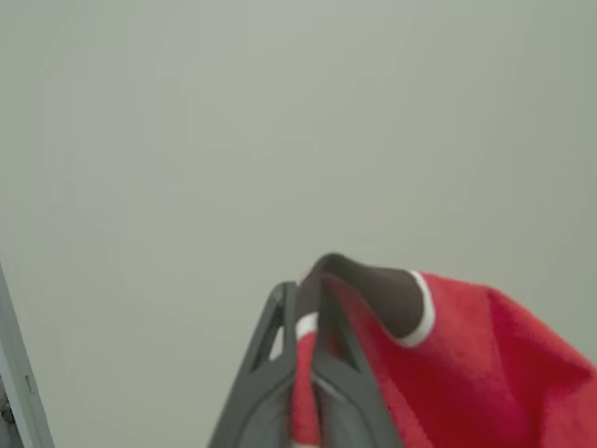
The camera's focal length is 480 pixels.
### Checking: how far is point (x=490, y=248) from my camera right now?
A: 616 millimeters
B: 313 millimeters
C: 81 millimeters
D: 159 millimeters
A

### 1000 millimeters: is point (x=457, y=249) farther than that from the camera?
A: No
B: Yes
A

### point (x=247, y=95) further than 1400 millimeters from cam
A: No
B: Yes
A

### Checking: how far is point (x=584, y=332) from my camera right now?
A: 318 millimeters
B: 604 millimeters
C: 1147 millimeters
B

